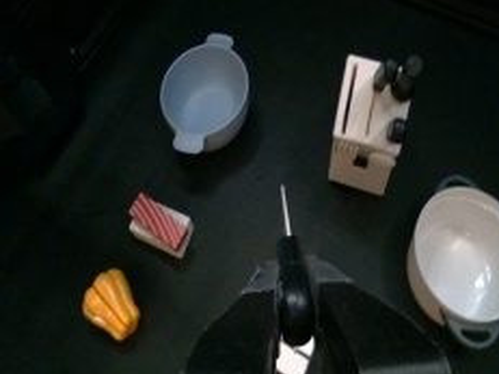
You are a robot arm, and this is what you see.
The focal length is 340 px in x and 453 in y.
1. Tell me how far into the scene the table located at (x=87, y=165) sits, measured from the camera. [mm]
About 526 mm from the camera.
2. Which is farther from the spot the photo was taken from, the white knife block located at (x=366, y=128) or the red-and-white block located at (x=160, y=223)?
The more distant is the red-and-white block.
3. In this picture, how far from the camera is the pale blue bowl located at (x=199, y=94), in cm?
That's 51.6 cm.
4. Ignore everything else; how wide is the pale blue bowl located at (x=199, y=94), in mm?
Somewhere near 128 mm.
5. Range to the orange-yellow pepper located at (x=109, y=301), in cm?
It's about 40.9 cm away.
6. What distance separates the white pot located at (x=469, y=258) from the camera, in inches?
It's roughly 16.4 in from the lens.
